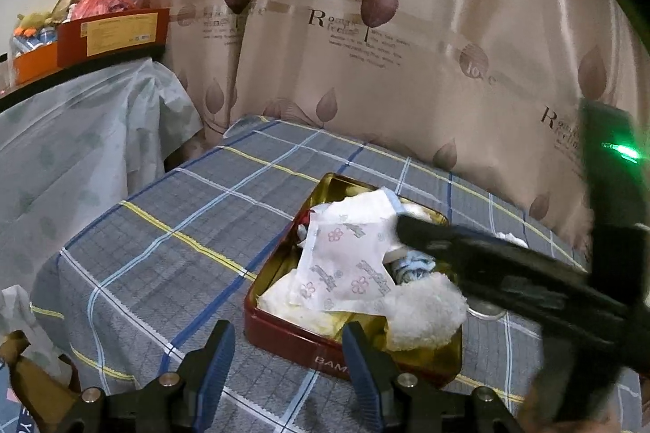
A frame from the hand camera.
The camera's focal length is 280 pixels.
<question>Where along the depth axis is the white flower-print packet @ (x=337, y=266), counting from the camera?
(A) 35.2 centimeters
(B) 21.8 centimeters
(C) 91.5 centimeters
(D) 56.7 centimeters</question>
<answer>B</answer>
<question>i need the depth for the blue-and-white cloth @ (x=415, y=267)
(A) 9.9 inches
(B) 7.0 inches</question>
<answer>A</answer>
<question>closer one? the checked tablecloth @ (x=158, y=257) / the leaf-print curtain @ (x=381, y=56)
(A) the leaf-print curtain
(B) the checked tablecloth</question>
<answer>B</answer>
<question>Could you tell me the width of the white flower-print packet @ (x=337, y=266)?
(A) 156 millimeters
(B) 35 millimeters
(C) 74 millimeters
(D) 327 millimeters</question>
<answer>C</answer>
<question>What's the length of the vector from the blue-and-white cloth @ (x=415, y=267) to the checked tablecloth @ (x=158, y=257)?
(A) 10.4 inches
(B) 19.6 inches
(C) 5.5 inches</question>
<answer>A</answer>
